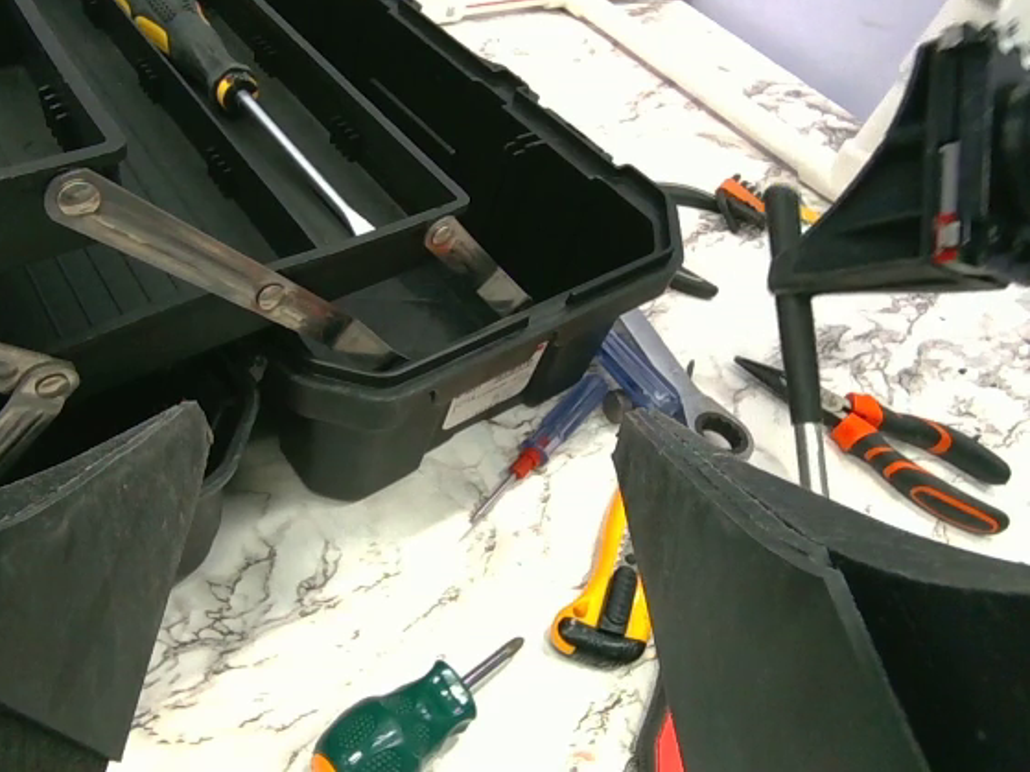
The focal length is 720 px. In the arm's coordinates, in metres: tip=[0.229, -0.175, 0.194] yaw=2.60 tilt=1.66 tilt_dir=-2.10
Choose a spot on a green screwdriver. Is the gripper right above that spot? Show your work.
Green screwdriver: pixel (404, 726)
Going straight down, the gripper lands at: (342, 713)
Gap right in the image ≈ 0.021 m
Gap up in the image ≈ -0.012 m
Image right, in the arm's axes = (cos(yaw), sin(yaw)) = (cos(2.60), sin(2.60)) = (-0.857, 0.516)
Image up, in the arm's axes = (-sin(yaw), cos(yaw)) = (-0.516, -0.857)
Move = gap right × image right + gap up × image up = 0.021 × (-0.857, 0.516) + (-0.012) × (-0.516, -0.857) = (-0.012, 0.021) m
New position = tip + move = (0.229, -0.175) + (-0.012, 0.021) = (0.217, -0.154) m
Distance to move = √((-0.012)² + 0.021²) = 0.024 m
Lined up (within 0.02 m)? 0.024 ≥ 0.02, so no
